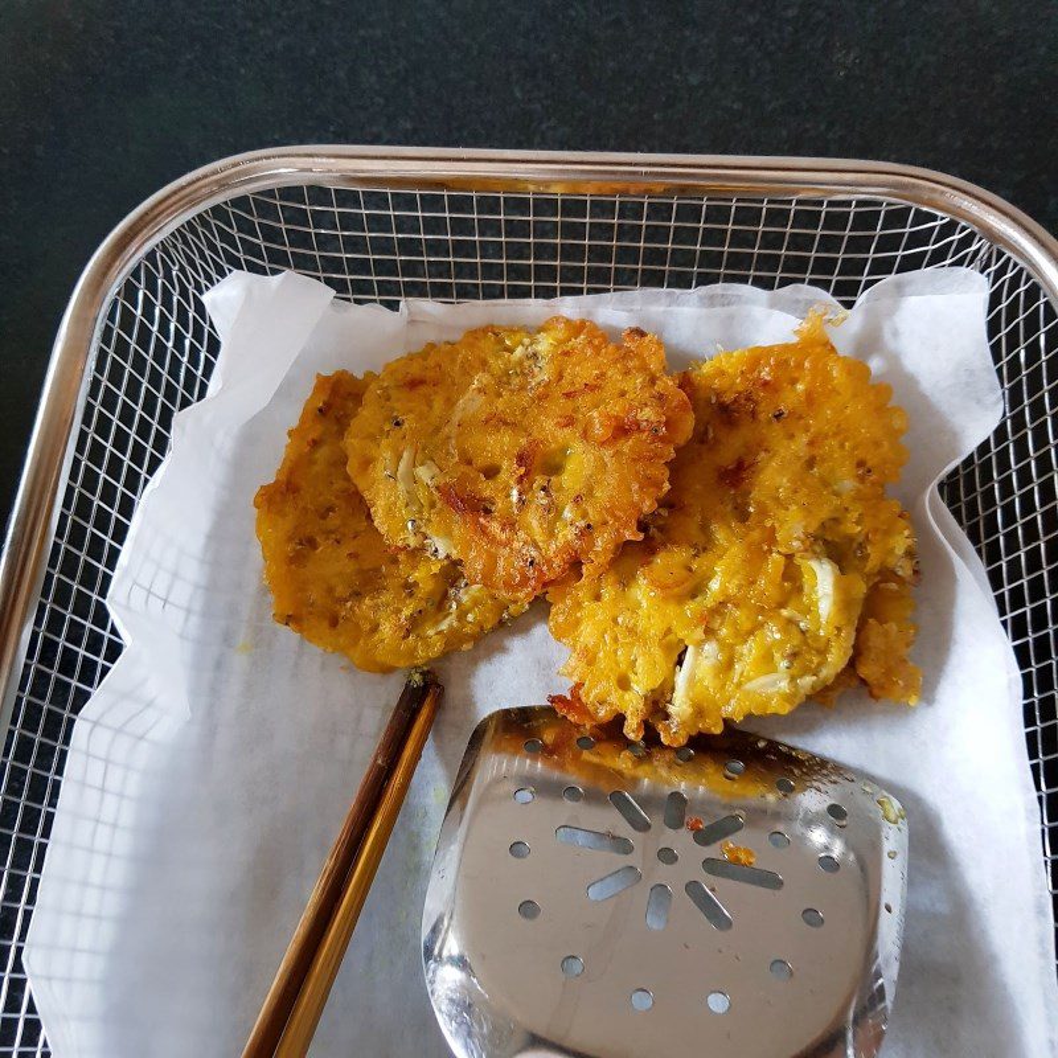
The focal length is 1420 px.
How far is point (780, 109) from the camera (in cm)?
40.4
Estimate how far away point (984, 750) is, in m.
0.33
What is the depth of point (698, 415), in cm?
33.8
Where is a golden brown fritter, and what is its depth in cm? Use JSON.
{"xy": [757, 553], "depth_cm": 32.4}
